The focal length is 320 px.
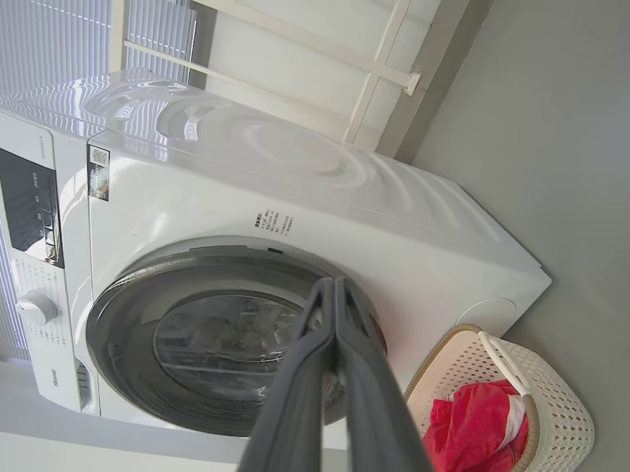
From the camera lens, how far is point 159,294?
467 mm

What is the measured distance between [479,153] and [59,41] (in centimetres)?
145.1

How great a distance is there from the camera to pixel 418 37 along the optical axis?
1.278 meters

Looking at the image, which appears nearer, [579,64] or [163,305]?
[163,305]

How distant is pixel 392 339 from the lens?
0.556 metres

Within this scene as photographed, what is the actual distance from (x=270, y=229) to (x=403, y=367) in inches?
14.74

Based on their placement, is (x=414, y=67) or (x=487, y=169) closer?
(x=487, y=169)

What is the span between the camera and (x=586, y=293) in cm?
48.1

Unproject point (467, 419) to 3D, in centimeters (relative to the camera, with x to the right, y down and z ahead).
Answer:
(22.5, 27.2, 44.7)

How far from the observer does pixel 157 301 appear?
477 millimetres

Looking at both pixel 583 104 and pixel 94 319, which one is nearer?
pixel 94 319

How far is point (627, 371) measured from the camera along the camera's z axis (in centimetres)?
39.0

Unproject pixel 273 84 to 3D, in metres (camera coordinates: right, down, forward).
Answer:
(-0.163, -0.581, 1.301)

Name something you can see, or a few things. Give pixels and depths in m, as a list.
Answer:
- dial (37, 309): 0.498 m
- dark control panel (29, 210): 0.428 m

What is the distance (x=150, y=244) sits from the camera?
1.493 feet

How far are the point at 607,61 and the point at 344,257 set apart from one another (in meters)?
0.602

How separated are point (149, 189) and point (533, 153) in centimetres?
74.0

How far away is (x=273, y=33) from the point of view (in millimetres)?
1225
